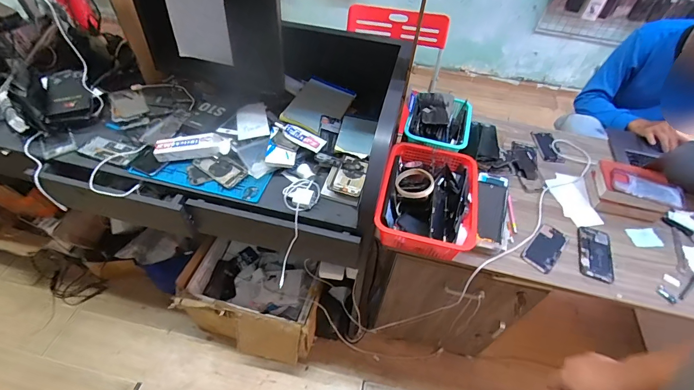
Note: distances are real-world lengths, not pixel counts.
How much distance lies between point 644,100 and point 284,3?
6.941 feet

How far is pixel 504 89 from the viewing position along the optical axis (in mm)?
2499

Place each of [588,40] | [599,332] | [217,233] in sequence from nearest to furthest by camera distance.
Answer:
1. [217,233]
2. [599,332]
3. [588,40]

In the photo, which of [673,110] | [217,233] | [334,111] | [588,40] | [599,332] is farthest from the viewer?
[588,40]

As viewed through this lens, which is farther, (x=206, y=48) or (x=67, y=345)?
(x=67, y=345)

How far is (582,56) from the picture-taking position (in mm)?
2262

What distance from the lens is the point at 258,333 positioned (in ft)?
3.776

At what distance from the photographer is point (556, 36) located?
7.307 ft

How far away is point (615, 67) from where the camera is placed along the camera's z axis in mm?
1186

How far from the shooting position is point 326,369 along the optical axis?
128.5 cm

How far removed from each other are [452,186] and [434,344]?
77.4cm

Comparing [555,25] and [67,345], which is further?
[555,25]

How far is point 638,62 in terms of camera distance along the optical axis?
3.807ft

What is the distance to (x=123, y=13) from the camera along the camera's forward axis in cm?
90.2

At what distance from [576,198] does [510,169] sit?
18.6 cm

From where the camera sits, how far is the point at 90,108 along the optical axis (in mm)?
981

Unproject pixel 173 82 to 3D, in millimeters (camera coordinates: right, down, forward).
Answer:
(-545, -352, 1092)

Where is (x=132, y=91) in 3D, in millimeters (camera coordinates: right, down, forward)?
(-634, -307, 1031)

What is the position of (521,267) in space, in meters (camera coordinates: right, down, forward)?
(0.399, 0.166, 0.798)

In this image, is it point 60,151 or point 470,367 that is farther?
point 470,367

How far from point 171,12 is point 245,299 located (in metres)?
0.948

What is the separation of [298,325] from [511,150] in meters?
0.839

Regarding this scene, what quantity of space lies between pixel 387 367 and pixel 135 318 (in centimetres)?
101.2
